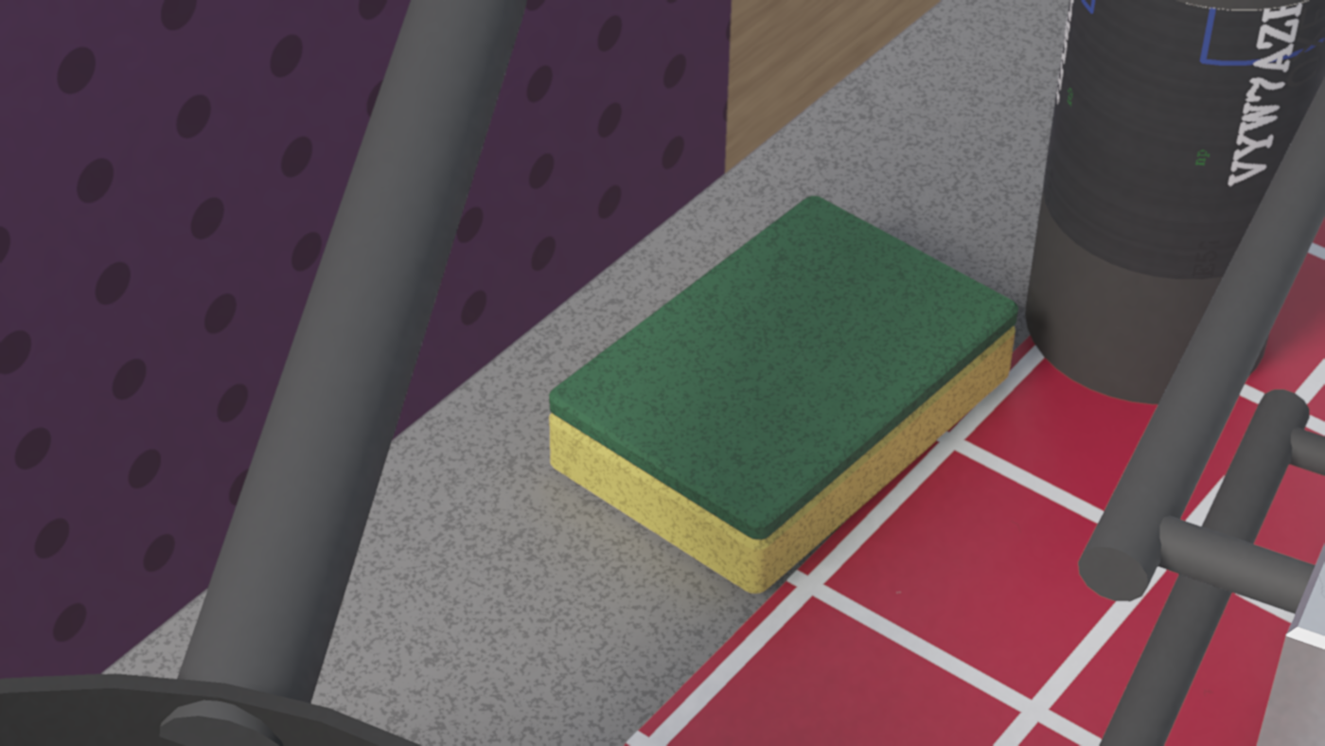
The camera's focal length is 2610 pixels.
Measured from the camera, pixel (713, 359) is 60cm away.
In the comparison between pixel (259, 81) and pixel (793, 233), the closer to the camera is pixel (793, 233).
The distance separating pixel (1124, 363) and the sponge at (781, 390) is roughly 9cm.
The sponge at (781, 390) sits 59cm from the camera.
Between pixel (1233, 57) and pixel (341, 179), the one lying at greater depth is pixel (341, 179).
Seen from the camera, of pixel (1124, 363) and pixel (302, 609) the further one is pixel (1124, 363).
